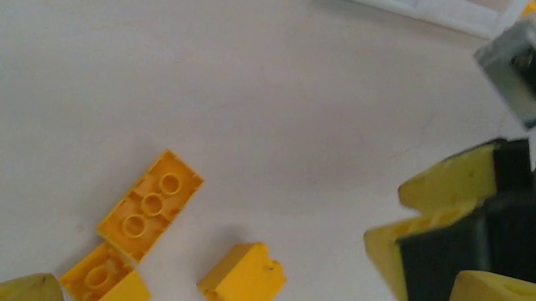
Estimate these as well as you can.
how far r the fingers from the short brick near (x=111, y=282)
Reply in plain English.
The short brick near (x=111, y=282) lies roughly 14.2 cm from the fingertips.
The distance from the gripper fingertips to the long brick near (x=150, y=205) is what? Reply in plain English.
The gap from the gripper tips to the long brick near (x=150, y=205) is around 14.8 cm.
